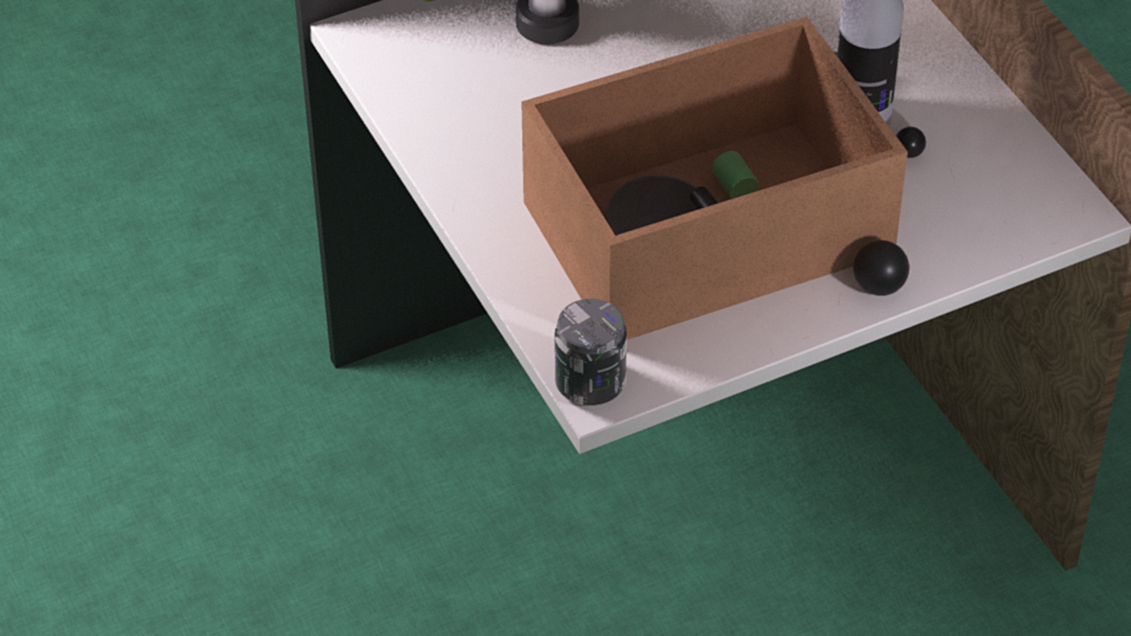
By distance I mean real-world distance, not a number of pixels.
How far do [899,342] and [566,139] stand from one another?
96.0cm

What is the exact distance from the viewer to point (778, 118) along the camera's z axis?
137.88 inches

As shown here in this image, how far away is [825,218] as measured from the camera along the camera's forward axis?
10.737 feet

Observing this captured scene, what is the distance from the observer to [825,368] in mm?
4154

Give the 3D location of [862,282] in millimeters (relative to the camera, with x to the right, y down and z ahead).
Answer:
(352, -42, 3295)

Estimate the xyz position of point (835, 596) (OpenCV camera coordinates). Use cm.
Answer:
(37.5, 38.8, 386.8)

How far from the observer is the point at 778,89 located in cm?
346.5

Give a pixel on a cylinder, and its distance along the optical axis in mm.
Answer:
(734, 175), 3408 mm

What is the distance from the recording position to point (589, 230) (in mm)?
3205

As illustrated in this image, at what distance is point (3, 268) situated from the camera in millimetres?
4301

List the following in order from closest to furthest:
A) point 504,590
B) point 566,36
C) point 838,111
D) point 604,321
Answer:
point 604,321 → point 838,111 → point 566,36 → point 504,590

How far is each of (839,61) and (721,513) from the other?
85.7 cm

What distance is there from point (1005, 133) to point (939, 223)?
0.185 metres

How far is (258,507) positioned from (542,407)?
446mm

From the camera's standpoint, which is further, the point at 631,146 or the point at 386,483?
the point at 386,483

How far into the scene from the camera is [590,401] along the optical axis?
319.8 centimetres

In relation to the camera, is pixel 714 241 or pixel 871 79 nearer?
pixel 714 241

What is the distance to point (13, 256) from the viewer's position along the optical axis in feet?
14.164
